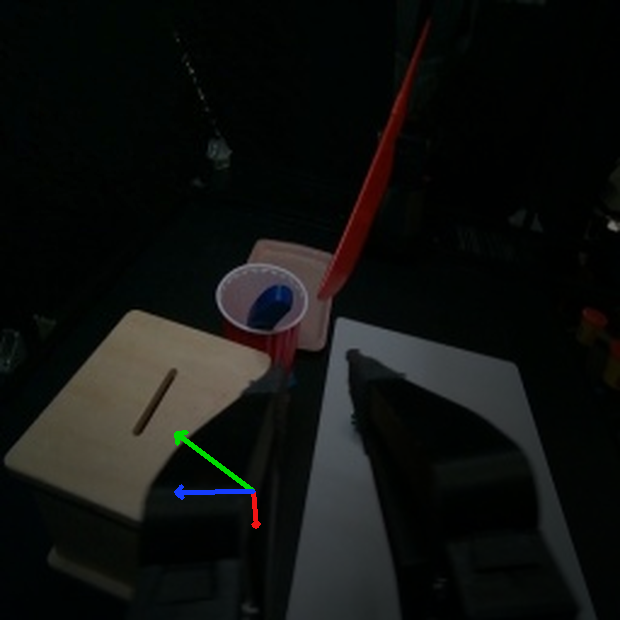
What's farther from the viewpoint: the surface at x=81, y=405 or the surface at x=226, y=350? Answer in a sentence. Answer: The surface at x=226, y=350 is farther.
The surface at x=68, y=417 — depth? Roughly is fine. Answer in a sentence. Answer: I'd estimate 12 inches.
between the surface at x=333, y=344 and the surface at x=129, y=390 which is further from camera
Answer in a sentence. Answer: It's the surface at x=333, y=344.
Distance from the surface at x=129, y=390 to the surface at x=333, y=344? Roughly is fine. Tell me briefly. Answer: Just about 13 inches.
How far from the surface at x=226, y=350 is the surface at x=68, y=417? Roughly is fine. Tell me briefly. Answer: Just about 5 inches.
